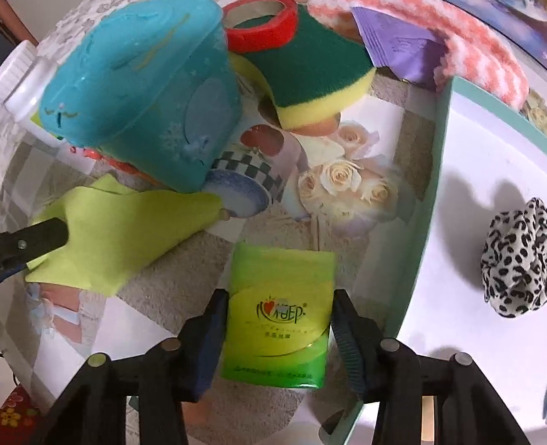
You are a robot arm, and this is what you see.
Figure out the depth difference between the spot at pixel <217, 424> and the closer spot at pixel <162, 137>
Report lengths in cm. Answer in JSON.
Answer:
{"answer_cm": 2.6}
As seen in the photo, which lies farther from the camera: the spot at pixel <138, 26> or the spot at pixel <248, 199>? Answer in JSON.
Answer:
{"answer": "spot at pixel <248, 199>"}
Give me the direct distance from the spot at pixel <248, 199> to the green plastic-wrapped tissue pack at <278, 318>. Report lengths in cm. Answer in JSON.
Answer:
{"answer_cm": 6.7}
Depth of the green plastic-wrapped tissue pack at <278, 318> from the viewer (cm)? Answer in JSON.
Answer:
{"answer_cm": 10.1}
Seen from the camera, which is farther off, the spot at pixel <399, 281> or the spot at pixel <114, 119>? Answer in JSON.
Answer:
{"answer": "spot at pixel <399, 281>"}
Please estimate how far the spot at pixel <259, 183> lies from the spot at pixel <217, 424>. Report lengths in cm. Answer in JSON.
Answer:
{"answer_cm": 14.4}
